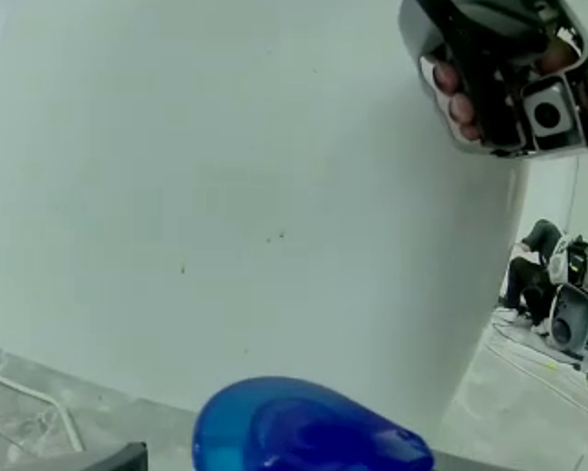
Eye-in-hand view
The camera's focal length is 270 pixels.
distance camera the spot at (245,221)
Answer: 258 millimeters
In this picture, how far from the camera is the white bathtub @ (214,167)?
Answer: 254 millimeters
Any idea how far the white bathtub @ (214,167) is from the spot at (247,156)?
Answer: 32 millimeters
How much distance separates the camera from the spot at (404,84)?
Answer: 258 millimeters
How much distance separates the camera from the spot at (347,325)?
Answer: 267 millimeters
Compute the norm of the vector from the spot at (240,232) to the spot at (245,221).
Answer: 11 millimeters
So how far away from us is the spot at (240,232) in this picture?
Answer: 258 millimeters
